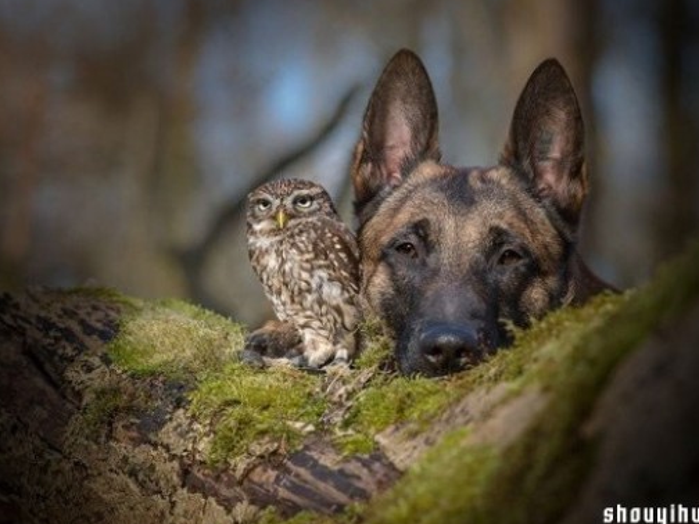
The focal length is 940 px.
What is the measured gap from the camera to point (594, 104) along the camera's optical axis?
11.3 m

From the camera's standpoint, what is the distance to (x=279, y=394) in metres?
4.08

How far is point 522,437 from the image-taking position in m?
2.50

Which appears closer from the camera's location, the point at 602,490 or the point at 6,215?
the point at 602,490

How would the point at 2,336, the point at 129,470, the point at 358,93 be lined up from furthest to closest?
1. the point at 358,93
2. the point at 2,336
3. the point at 129,470

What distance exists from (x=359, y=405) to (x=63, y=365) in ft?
6.19

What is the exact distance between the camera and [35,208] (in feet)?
48.2

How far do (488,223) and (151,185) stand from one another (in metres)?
10.9

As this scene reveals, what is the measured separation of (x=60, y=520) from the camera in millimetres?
4688

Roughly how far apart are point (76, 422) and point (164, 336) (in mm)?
706

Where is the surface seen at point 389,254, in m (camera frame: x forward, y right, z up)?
(4.99, 0.21, 0.04)

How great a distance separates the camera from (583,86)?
10.7 meters

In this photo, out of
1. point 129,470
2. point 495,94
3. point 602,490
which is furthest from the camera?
point 495,94

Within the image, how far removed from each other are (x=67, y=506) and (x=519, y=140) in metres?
3.07

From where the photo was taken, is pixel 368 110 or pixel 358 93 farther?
pixel 358 93

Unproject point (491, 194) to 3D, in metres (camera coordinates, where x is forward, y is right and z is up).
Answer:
(5.06, 0.77, 0.36)

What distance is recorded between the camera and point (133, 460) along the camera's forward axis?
4.31 meters

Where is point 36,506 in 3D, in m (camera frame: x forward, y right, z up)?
(4.82, -1.60, -1.25)

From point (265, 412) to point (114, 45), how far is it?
1248 cm

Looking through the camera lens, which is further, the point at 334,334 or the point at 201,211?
the point at 201,211

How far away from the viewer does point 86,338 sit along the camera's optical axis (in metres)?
5.06

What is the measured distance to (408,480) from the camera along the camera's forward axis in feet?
9.76

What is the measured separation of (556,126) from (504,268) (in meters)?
0.97
